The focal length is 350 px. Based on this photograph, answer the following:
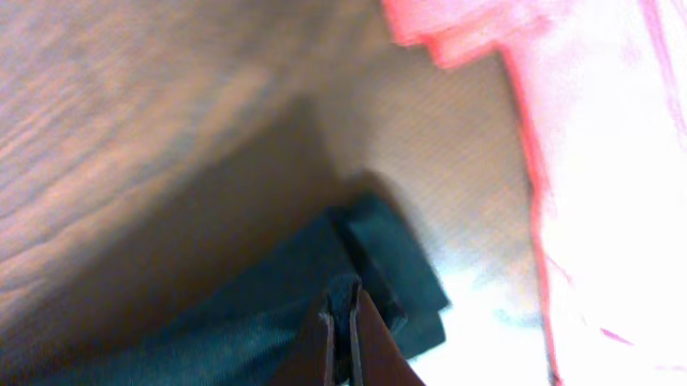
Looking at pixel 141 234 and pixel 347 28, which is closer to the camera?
pixel 347 28

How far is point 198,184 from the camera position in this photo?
220mm

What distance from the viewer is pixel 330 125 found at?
21.4 centimetres

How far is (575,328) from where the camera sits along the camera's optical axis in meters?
0.228

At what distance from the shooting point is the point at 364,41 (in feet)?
0.677

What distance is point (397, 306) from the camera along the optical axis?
0.222 m

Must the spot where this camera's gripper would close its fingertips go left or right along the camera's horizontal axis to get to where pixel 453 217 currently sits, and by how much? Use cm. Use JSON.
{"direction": "right", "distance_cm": 7.2}

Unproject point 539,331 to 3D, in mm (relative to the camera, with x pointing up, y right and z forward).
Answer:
(-95, 135, 234)

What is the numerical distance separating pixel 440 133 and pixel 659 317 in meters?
0.188

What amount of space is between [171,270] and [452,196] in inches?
7.46

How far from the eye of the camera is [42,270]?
0.230 m

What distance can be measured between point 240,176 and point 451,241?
0.462ft

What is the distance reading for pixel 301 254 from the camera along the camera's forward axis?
0.222 m

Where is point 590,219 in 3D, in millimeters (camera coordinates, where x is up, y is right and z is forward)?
(-17, 156, 215)

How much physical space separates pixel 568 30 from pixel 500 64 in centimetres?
4.0

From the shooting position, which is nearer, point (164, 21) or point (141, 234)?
point (164, 21)

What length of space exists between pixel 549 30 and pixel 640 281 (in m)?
0.169

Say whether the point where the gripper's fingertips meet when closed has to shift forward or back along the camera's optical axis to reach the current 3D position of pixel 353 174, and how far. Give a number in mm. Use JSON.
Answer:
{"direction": "forward", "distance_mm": 124}

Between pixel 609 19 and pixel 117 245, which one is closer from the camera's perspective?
pixel 609 19

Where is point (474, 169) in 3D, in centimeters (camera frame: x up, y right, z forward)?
(1.3, 8.4, 21.8)

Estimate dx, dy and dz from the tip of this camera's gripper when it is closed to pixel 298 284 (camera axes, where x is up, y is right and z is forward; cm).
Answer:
(-2.4, -2.6, 12.6)

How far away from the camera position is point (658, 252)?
0.219 meters

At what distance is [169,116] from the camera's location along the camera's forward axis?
0.214 m

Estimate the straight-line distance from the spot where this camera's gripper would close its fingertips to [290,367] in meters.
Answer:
0.036

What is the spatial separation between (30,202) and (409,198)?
0.244 meters
